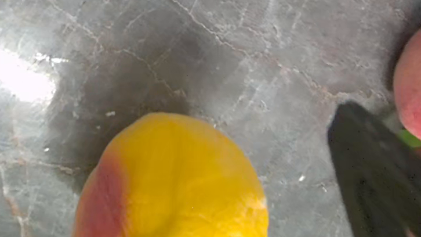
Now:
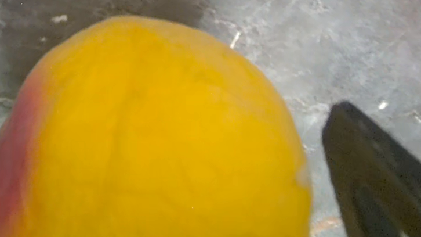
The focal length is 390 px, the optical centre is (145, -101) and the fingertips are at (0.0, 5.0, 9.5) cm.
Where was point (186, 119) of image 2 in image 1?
[203, 179]
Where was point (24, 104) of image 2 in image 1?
[108, 169]
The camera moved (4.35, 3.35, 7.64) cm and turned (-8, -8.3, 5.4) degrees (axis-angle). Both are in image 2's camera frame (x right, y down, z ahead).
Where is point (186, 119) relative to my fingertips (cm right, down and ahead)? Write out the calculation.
Same point in image 1: (203, 179)
Lens distortion: small
Without the rotation = (203, 179) rotated by (8, 8.3, -5.4) degrees = (278, 103)
Parallax in x = 278 - 186 = 92 px
Pixels from centre = 278 - 145 = 133 px
Depth = (focal length * move right - pixels from centre * move ahead) / parallax = (390 * 4.35 - 133 * 7.64) / 92 = (1696.5 - 1016.12) / 92 = 680.38 / 92 = 7.4 cm
Right of the camera ~ 0.8 cm
Down from the camera ~ 3.9 cm
From the fingertips = (right, down, depth) - fingertips = (0.8, 3.9, 7.4) - (0.0, 5.0, 9.5) = (0.8, -1.1, -2.1) cm
Between the fingers? no
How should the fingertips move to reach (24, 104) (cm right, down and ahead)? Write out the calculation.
Same point in image 1: (108, 169)
Lens distortion: small
Without the rotation = (108, 169) rotated by (8, 8.3, -5.4) degrees = (186, 95)
Parallax in x = 186 - 24 = 162 px
Pixels from centre = 186 - 145 = 41 px
Depth = (focal length * move right - pixels from centre * move ahead) / parallax = (390 * 4.35 - 41 * 7.64) / 162 = (1696.5 - 313.24) / 162 = 1383.26 / 162 = 8.5 cm
Right of the camera ~ -2.7 cm
Down from the camera ~ 4.2 cm
From the fingertips = (right, down, depth) - fingertips = (-2.7, 4.2, 8.5) - (0.0, 5.0, 9.5) = (-2.7, -0.8, -1.0) cm
Between the fingers? maybe
